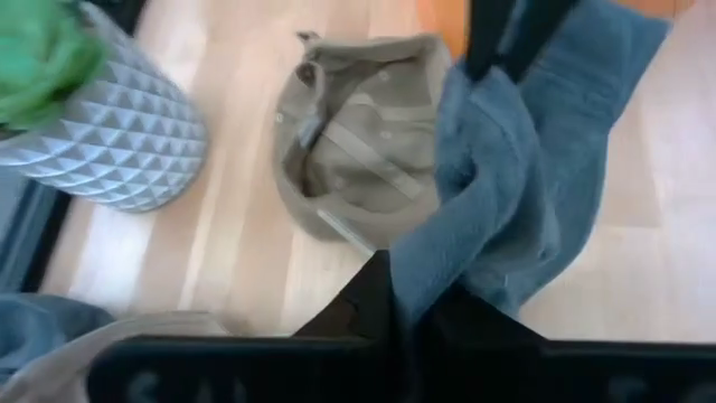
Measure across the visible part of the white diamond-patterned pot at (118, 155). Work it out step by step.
Real size ≈ 12.4 cm
Edge pixels: (76, 195), (153, 66)
Size in the image = √((153 - 76)² + (195 - 66)²) = 150 px
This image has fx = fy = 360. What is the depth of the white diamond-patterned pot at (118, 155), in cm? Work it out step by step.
Depth = focal length × real size / size in the image = 360 × 12.4 / 150 = 29.8 cm
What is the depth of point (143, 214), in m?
0.347
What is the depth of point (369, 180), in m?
0.303
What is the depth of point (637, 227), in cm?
26.4
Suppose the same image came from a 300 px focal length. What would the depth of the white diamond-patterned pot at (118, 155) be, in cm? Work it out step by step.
Depth = focal length × real size / size in the image = 300 × 12.4 / 150 = 24.8 cm
